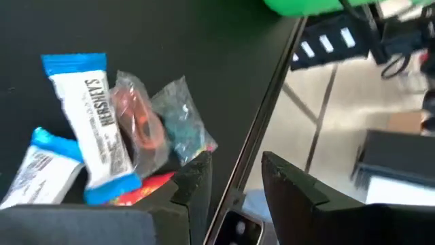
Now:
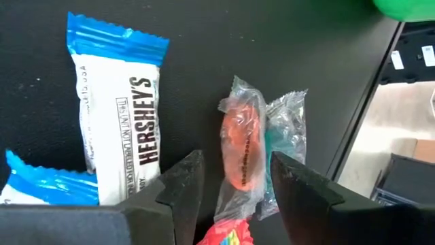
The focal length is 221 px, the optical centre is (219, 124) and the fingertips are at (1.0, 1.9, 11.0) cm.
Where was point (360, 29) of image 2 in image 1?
[262, 28]
